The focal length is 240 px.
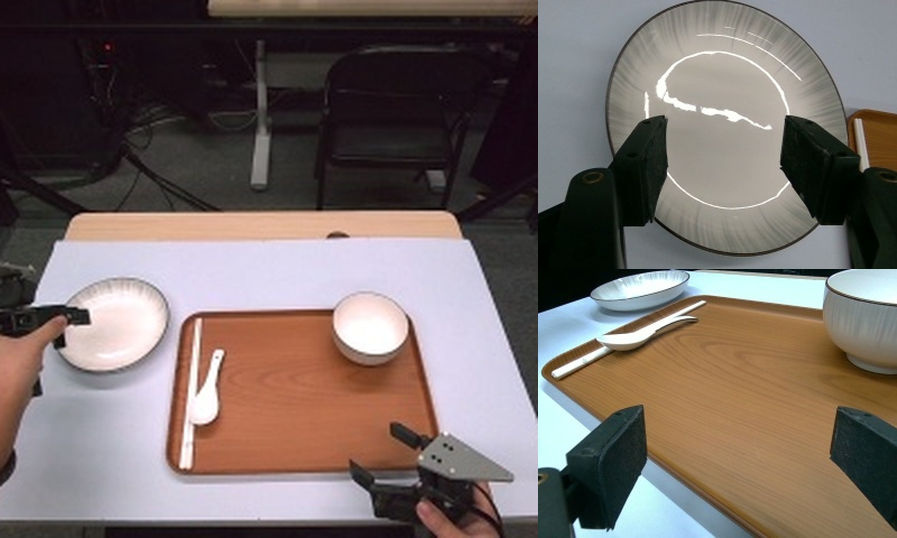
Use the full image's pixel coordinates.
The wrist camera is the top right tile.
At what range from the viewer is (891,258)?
5.4 cm

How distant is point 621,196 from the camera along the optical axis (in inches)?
2.88

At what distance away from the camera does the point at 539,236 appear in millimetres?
61

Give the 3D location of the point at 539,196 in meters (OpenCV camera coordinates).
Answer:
(-0.097, 0.034, 0.128)

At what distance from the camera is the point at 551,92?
141 millimetres

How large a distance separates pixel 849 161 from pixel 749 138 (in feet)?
0.346

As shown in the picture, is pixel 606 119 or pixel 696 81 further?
pixel 696 81

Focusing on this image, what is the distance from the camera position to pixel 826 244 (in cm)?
18.3

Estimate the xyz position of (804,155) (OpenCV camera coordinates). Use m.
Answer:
(0.031, 0.008, 0.090)

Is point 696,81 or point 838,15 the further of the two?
point 838,15

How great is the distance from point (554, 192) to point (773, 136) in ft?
0.481

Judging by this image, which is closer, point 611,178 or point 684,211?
point 611,178

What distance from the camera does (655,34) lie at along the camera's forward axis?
16.9 cm

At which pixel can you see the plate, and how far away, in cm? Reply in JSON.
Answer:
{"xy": [725, 129], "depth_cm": 17.3}

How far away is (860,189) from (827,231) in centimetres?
13.5

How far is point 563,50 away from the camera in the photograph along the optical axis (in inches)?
5.85

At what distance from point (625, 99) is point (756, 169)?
0.334ft

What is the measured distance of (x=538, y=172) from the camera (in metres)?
0.130
